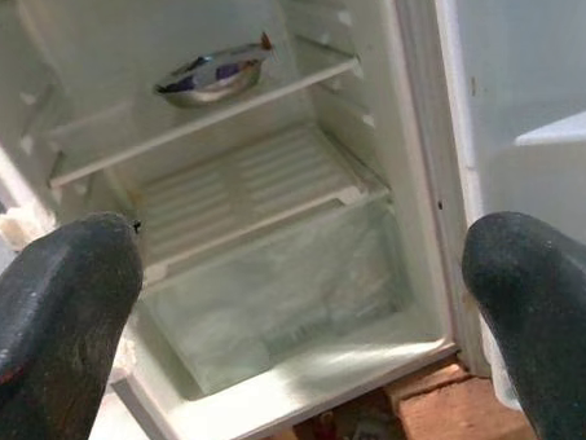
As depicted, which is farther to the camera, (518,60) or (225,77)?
(225,77)

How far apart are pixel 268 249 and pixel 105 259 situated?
0.608 metres

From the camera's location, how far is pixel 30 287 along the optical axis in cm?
6.6

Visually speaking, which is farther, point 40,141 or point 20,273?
point 40,141

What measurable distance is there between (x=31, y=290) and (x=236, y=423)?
2.402 feet

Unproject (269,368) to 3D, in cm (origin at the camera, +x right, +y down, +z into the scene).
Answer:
(-3.7, 22.4, 79.4)

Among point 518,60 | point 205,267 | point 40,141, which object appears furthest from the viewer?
point 205,267

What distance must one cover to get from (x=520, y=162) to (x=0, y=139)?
472mm

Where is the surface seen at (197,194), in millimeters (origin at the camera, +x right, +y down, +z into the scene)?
(-145, -37, 783)

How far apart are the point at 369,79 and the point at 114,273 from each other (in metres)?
0.553

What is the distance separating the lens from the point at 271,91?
1.948ft

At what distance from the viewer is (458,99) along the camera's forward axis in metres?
0.403

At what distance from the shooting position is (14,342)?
59mm

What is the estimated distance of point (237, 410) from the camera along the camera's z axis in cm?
75.6

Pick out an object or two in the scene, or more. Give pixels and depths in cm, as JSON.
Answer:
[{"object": "metal bowl", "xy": [205, 77], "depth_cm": 63.1}]

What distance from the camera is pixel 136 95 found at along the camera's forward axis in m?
0.585

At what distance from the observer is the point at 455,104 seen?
408 millimetres

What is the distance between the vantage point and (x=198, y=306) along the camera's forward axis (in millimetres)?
702
